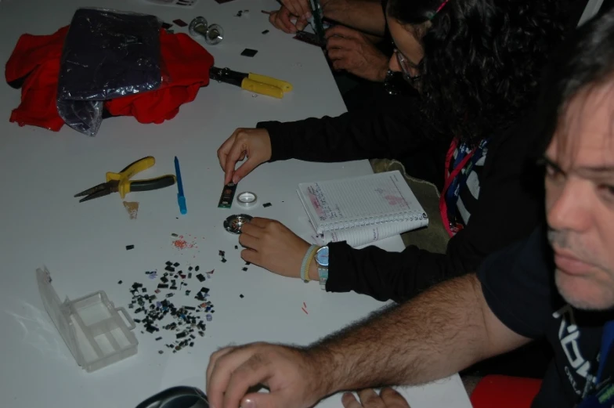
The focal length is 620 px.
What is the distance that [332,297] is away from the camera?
1168 millimetres

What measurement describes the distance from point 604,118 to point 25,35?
145 centimetres

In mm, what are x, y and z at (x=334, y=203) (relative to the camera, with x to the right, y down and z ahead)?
(59, -2, 1327)

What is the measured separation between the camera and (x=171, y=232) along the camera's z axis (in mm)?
1255

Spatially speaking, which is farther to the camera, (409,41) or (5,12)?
(5,12)

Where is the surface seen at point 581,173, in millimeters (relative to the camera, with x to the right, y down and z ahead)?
(343, -38, 776)

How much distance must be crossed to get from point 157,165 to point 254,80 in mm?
403

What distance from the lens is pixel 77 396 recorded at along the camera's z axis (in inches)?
38.7

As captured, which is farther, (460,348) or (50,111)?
(50,111)

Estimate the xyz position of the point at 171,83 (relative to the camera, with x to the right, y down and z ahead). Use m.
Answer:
(-0.33, -0.29, 1.51)

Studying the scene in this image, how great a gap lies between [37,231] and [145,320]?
0.33 m

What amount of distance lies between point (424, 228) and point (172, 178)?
0.59 meters

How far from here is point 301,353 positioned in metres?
1.02

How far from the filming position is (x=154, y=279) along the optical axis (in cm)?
116

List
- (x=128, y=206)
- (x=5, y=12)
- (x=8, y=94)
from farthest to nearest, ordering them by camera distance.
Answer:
(x=5, y=12), (x=8, y=94), (x=128, y=206)

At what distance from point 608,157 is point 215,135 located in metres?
0.97

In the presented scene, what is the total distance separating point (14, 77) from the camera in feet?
5.02

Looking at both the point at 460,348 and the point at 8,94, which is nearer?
the point at 460,348

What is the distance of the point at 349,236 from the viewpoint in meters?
1.28

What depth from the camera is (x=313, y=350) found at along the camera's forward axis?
3.40ft

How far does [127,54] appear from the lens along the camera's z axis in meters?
1.52

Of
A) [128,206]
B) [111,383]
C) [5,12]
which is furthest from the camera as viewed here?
[5,12]

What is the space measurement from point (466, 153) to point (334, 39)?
2.38 ft
